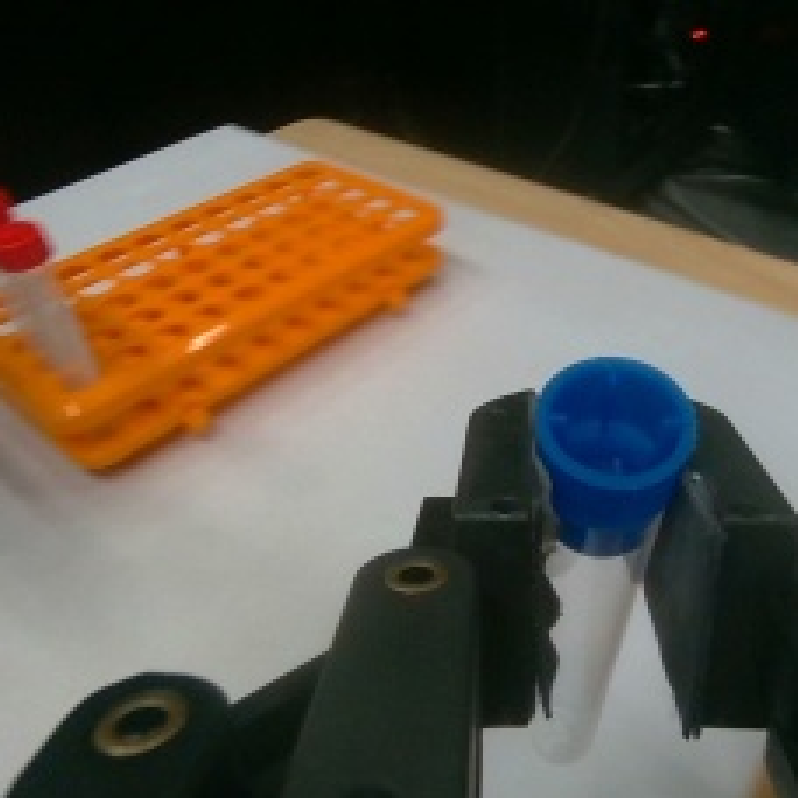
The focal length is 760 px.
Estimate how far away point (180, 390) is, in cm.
36.5
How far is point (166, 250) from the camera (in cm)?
41.8
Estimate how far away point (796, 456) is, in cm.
36.2
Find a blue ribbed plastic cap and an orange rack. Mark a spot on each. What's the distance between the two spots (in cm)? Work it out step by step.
Blue ribbed plastic cap: at (617, 421), depth ≈ 9.5 cm
Orange rack: at (211, 295), depth ≈ 37.9 cm
Gap in the image plane ≈ 17.6 cm
Depth gap = 37.9 − 9.5 = 28.4 cm
Distance = √(gap in the image plane² + depth gap²) = √(17.6² + 28.4²) = 33.4 cm
